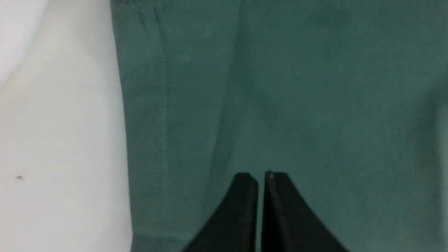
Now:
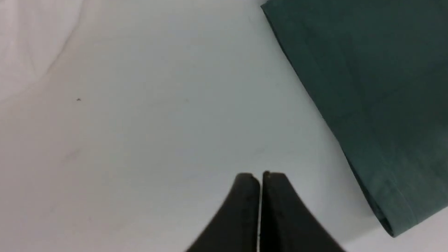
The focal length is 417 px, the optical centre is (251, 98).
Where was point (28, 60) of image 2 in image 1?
out of view
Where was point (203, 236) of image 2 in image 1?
on the gripper
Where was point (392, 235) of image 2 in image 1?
out of view
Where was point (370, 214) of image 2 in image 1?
out of view
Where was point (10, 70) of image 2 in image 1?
out of view
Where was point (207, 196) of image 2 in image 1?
out of view
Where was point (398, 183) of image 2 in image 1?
out of view
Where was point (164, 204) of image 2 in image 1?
out of view
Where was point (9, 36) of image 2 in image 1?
out of view
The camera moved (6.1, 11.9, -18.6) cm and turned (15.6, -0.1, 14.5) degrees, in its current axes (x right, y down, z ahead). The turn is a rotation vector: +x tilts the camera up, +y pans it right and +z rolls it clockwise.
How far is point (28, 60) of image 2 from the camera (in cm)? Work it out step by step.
In image 1: out of view, so can't triangulate
Estimated depth ≈ 36.1 cm
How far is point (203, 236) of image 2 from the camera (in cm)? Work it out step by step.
In image 1: it moves with the camera, so can't triangulate
Estimated depth ≈ 8.1 cm
